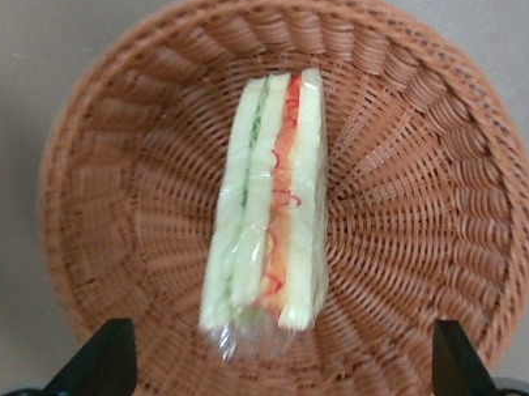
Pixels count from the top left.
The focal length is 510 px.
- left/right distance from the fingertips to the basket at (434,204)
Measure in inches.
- right: 3.2 inches
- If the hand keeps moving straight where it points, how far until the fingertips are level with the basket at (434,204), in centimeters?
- 16.4 centimeters
